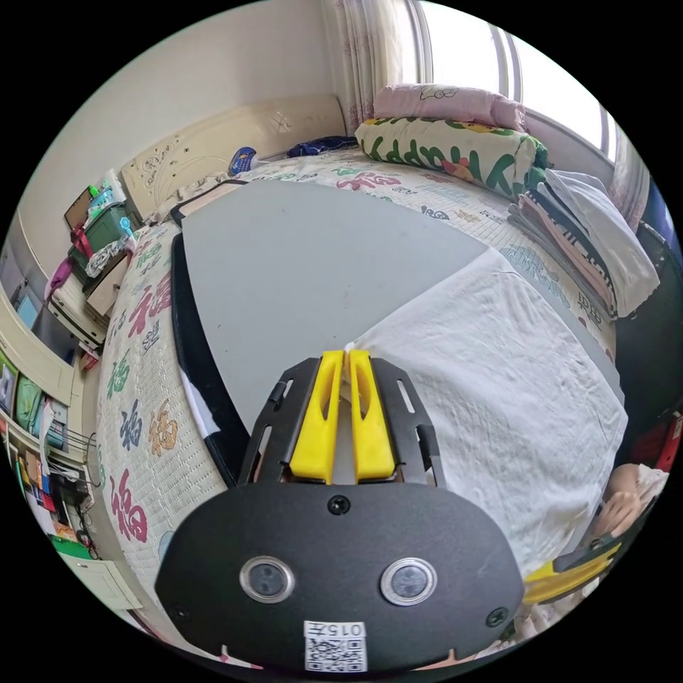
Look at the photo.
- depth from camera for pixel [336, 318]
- The camera is 35.7 centimeters from pixel [336, 318].
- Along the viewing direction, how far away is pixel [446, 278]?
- Roughly 37.2 centimeters from the viewpoint.
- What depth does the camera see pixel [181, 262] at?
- It's roughly 59.1 centimeters from the lens.
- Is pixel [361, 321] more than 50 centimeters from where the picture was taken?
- No.
